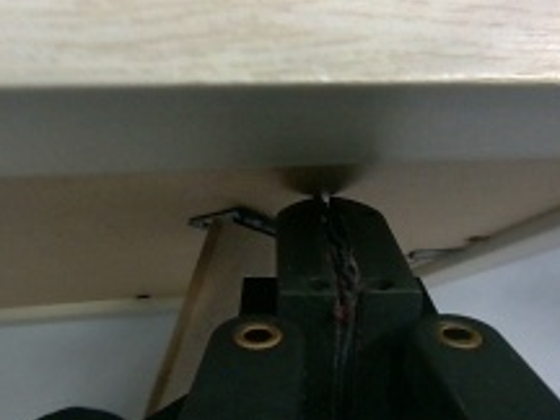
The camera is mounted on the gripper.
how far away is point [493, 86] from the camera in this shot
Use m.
Depth: 0.067 m.
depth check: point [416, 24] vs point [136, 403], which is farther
Point [136, 403] is farther.
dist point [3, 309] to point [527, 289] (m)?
0.236 m
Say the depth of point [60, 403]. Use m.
The depth is 0.209 m.
